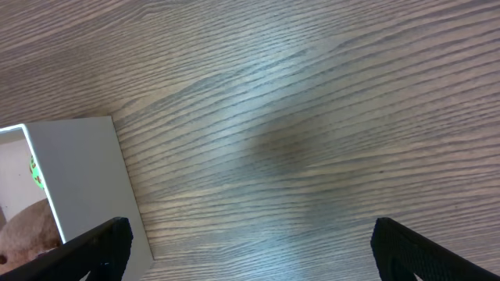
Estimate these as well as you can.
The box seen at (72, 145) is positioned to the gripper's left.
Along the tool axis, the box sits beyond the tool tip by 13.0 cm.
